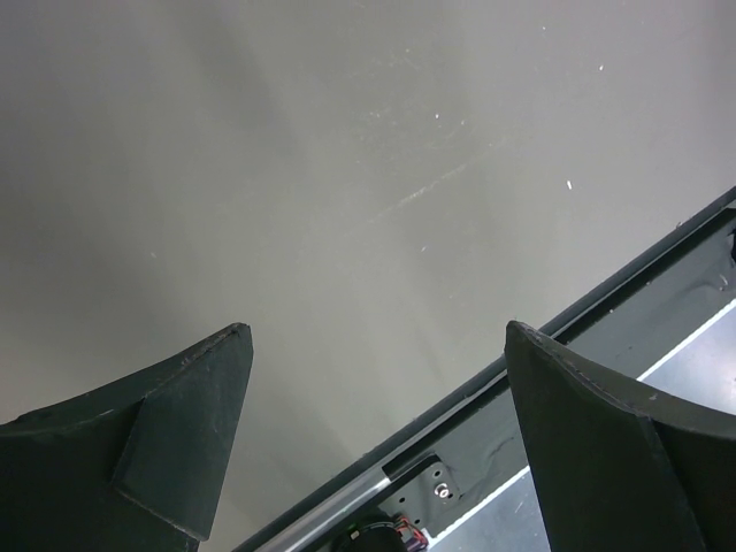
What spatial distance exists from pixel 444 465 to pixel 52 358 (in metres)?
0.332

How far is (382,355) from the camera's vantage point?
0.355 m

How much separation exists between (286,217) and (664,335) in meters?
0.460

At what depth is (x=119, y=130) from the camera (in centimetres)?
22.9

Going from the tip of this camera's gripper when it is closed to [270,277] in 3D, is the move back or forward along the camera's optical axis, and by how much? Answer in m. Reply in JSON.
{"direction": "forward", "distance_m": 0.143}

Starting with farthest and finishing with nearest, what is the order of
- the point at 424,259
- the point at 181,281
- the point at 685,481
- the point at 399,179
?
the point at 424,259
the point at 399,179
the point at 181,281
the point at 685,481

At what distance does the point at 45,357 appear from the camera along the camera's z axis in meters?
0.251

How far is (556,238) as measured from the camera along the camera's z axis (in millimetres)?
390

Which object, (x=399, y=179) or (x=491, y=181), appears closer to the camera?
(x=399, y=179)

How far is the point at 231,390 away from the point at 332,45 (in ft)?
0.692

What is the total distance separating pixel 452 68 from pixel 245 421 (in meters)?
0.283

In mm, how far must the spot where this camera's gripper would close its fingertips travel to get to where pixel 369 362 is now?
208

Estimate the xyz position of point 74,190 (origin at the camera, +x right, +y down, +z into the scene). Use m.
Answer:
(-0.155, -0.045, 0.230)

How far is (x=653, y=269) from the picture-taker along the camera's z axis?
1.540ft

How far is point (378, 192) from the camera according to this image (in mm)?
303

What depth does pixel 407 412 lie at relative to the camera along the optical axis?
0.389m

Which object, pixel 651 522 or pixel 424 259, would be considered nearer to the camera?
pixel 651 522

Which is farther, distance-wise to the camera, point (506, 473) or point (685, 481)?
point (506, 473)

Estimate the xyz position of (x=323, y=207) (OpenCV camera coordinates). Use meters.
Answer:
(-0.032, -0.045, 0.290)

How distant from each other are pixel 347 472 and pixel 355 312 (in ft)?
0.503

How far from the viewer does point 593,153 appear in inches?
14.68

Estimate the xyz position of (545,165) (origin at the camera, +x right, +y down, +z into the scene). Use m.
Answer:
(0.136, -0.089, 0.355)

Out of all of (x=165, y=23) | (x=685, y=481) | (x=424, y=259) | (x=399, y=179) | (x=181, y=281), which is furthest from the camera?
(x=424, y=259)

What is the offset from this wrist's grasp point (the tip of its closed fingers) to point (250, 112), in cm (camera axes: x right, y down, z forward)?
(-7.1, -11.2, 10.3)

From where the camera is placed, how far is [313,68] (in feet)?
0.845

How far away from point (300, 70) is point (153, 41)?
76 mm

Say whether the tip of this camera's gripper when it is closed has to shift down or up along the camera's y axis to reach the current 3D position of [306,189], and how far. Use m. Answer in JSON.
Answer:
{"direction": "up", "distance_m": 0.074}
